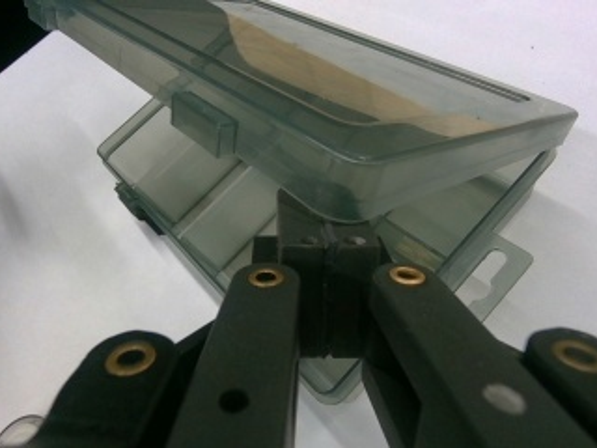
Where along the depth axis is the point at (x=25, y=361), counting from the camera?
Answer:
22.6 cm.
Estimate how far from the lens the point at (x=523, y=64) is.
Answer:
22.5 cm.
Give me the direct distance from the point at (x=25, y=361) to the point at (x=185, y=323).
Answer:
10.5 cm.
